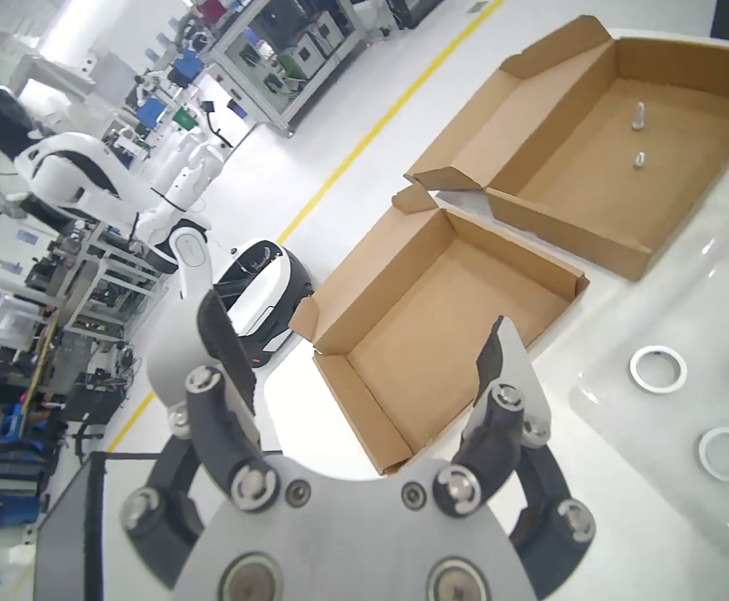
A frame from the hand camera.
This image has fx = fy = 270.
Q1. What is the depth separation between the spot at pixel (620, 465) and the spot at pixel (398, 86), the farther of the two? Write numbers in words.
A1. one hundred seventy-six centimetres

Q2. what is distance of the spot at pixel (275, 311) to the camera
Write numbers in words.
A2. one hundred forty-two centimetres

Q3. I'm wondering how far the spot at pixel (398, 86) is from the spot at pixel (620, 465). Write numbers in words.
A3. two hundred fifty-three centimetres

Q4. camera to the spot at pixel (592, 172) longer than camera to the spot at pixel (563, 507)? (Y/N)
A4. Y

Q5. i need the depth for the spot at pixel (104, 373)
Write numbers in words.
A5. two hundred ninety-nine centimetres

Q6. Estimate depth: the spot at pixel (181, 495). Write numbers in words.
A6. seven centimetres

